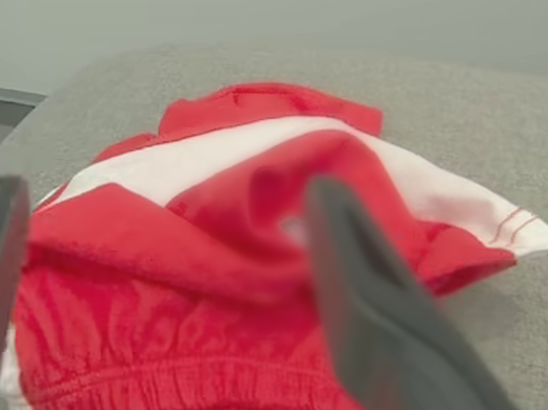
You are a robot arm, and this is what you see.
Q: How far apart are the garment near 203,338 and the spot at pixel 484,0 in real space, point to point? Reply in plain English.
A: Measured in 3D, the distance from the garment near 203,338 to the spot at pixel 484,0 is 53.3 cm.
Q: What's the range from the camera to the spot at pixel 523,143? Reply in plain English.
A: In camera coordinates, the spot at pixel 523,143 has a depth of 33.0 cm.
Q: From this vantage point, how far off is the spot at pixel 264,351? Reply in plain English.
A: The depth at the spot at pixel 264,351 is 20.6 cm.
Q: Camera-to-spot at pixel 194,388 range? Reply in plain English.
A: From the viewpoint of this photo, the spot at pixel 194,388 is 19.6 cm away.
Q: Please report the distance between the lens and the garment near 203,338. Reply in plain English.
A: Seen from the camera, the garment near 203,338 lies at a depth of 20.6 cm.
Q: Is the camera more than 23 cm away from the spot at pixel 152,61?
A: yes
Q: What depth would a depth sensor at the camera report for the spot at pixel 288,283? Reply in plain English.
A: The camera sees the spot at pixel 288,283 at a depth of 20.8 cm.
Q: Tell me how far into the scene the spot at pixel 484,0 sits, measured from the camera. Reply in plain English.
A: Along the camera's viewing axis, the spot at pixel 484,0 is 64.6 cm out.
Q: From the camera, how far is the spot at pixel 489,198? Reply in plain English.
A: Judging by eye, the spot at pixel 489,198 is 23.7 cm from the camera.
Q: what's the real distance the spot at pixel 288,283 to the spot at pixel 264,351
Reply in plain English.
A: The 3D distance between the spot at pixel 288,283 and the spot at pixel 264,351 comes to 2.1 cm.
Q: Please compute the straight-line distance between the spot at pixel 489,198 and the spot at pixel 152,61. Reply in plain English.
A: distance from the spot at pixel 489,198 to the spot at pixel 152,61 is roughly 21.6 cm
